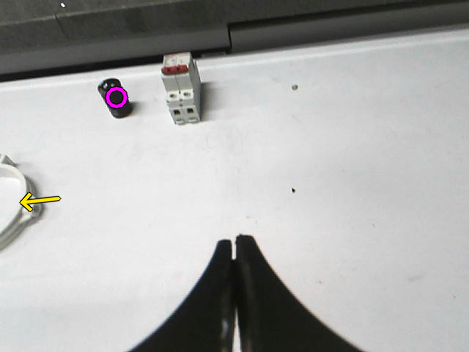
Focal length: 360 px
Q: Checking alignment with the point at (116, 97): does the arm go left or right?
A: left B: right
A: A: left
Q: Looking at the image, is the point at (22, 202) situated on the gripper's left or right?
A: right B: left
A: B: left
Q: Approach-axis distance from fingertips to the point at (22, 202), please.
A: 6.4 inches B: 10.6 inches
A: B: 10.6 inches
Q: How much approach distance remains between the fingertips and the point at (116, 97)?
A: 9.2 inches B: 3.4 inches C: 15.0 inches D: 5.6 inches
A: C: 15.0 inches
